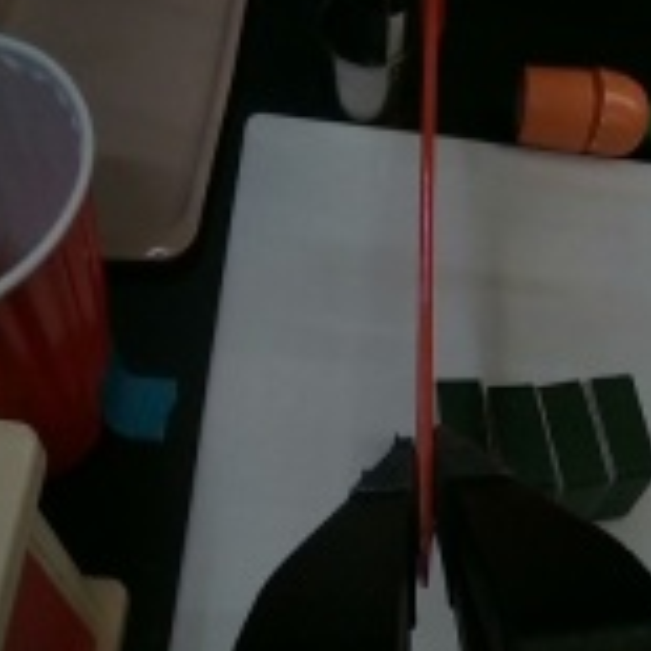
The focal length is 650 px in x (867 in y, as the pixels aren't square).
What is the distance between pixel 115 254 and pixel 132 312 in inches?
0.95

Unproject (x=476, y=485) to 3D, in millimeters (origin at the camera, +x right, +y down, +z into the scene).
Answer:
(25, 20, 106)

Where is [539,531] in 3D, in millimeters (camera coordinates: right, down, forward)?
(31, 22, 90)

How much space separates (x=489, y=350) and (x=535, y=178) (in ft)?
0.294

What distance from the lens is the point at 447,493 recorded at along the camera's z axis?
111mm

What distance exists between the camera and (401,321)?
0.286 metres

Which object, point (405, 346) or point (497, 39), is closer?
point (405, 346)

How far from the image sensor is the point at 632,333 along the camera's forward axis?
11.13 inches

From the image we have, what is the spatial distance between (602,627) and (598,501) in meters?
0.170

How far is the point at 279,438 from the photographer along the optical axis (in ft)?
0.855

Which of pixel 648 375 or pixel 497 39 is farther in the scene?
pixel 497 39

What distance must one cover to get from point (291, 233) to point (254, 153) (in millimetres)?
45

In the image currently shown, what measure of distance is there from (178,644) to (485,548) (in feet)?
0.537

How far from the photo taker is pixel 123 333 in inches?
11.25

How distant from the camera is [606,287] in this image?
29.4 centimetres

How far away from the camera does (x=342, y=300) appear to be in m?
0.292

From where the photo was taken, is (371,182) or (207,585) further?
(371,182)

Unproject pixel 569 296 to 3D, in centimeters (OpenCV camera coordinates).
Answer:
(11.4, -1.0, 29.3)

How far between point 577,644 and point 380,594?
24 mm

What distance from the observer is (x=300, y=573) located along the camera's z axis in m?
0.086

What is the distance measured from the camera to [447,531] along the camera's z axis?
0.384 ft
